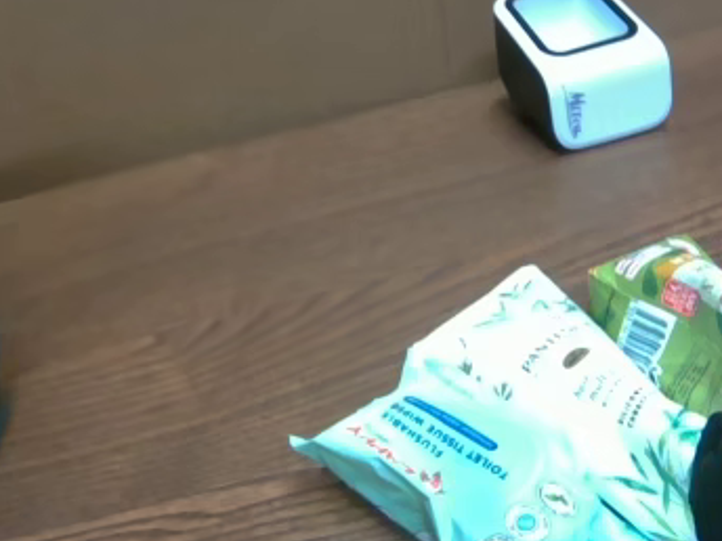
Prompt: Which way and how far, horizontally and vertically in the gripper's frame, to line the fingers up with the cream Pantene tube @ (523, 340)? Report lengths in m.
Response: right by 0.087 m, down by 0.108 m

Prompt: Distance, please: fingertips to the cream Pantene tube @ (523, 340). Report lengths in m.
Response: 0.218 m

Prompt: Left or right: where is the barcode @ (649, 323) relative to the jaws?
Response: right

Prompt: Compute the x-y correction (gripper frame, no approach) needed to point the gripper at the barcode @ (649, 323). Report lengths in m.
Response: right by 0.138 m, down by 0.097 m

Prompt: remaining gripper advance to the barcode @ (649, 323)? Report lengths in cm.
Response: 16.6 cm

